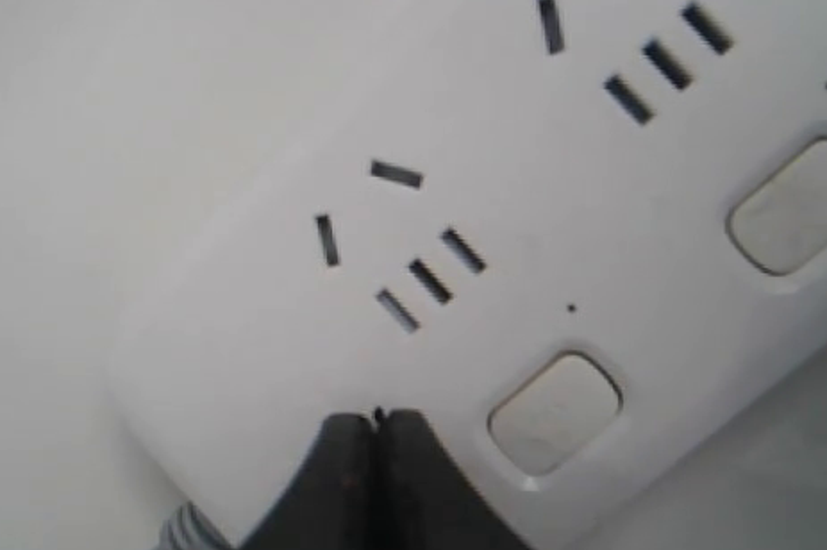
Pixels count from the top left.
Operator: A caption banner slides in from one edge of the photo. From which edge, top or bottom, must it come to cover the power strip before the switch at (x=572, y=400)?
[A] bottom
[B] top
Robot: [B]
Operator: To centre the power strip, which direction would be counterproductive to pan, left or right?
[A] left
[B] right
Robot: [A]
